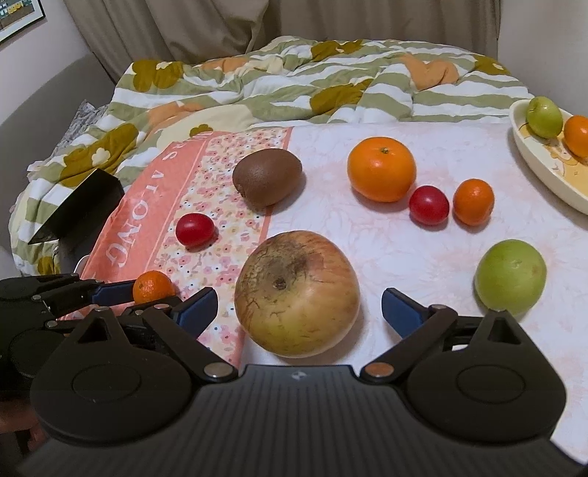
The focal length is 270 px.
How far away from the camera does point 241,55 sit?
106.7cm

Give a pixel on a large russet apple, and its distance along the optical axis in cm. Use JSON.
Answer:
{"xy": [297, 294], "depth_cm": 12.9}

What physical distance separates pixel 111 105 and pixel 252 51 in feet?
2.339

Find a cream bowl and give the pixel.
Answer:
(529, 147)

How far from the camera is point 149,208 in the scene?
277 mm

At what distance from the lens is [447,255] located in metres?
0.185

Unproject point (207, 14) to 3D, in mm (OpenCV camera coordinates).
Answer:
(-422, -990, 948)

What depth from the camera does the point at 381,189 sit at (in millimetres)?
205

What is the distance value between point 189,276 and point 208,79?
2.909 ft

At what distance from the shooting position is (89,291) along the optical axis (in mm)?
160

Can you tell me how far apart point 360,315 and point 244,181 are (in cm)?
14.2

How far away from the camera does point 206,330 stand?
0.609 ft

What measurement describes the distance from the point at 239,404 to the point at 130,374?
0.027 meters

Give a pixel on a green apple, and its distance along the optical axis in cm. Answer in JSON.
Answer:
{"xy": [511, 281], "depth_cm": 12.5}

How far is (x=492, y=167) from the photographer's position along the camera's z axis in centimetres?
22.6

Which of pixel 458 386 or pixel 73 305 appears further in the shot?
pixel 73 305

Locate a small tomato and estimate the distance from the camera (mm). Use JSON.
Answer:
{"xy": [429, 204], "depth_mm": 191}

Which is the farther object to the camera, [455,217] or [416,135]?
[416,135]

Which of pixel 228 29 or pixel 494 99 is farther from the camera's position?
pixel 228 29

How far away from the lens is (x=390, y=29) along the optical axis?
3.392 feet

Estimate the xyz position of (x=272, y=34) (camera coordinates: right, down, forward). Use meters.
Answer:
(-0.124, -0.946, 1.114)
